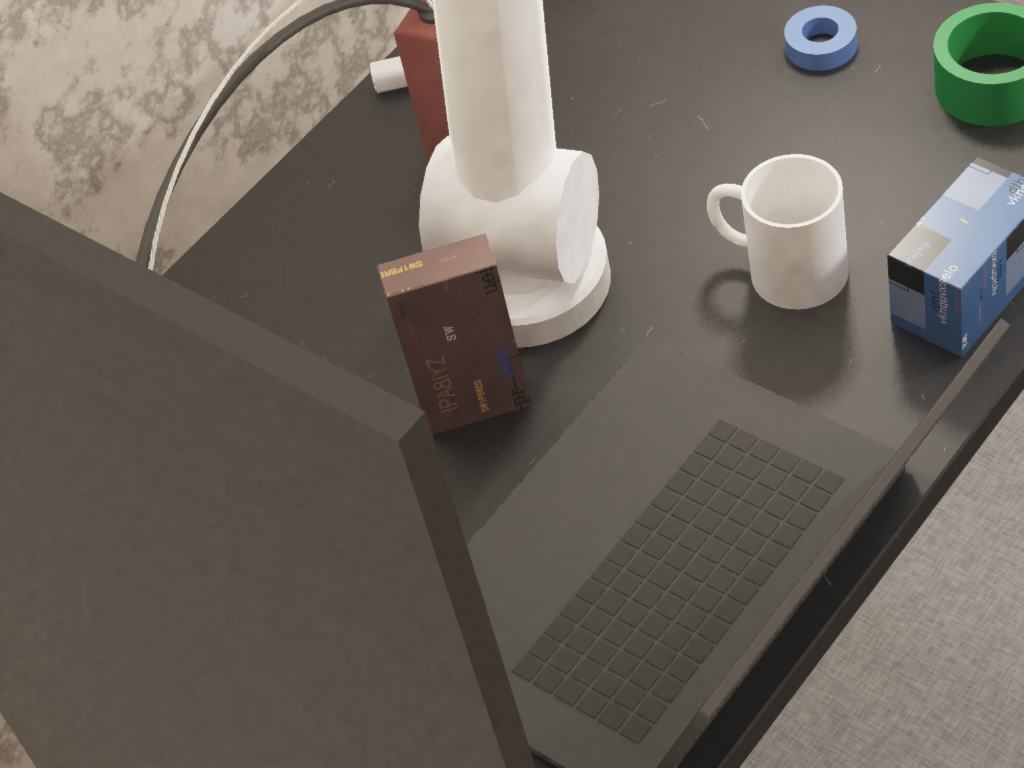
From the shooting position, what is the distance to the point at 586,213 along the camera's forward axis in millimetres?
1790

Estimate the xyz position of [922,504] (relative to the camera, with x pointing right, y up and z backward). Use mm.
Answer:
(302, -89, -1662)

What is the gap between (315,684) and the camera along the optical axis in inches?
53.84

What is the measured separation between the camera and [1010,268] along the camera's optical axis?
5.689 feet

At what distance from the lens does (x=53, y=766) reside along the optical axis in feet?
6.683

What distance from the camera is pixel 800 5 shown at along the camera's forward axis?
2.020 m

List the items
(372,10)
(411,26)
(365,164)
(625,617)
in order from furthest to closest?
(372,10), (365,164), (411,26), (625,617)

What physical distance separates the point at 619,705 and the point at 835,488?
0.774 feet

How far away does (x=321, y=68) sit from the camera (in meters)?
2.386

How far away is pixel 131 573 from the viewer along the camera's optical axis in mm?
1449

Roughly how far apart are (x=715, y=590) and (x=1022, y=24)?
23.58 inches

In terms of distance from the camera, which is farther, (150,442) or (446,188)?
(446,188)

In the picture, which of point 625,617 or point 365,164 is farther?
point 365,164

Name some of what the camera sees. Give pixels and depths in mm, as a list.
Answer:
- laptop (670, 551): 1651 mm
- box (961, 259): 1695 mm

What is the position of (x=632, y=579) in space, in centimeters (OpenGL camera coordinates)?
(8.7, -14.2, -164.1)

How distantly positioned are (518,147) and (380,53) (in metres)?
0.784

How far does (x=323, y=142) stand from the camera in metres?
2.009

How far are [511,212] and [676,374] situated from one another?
0.180m
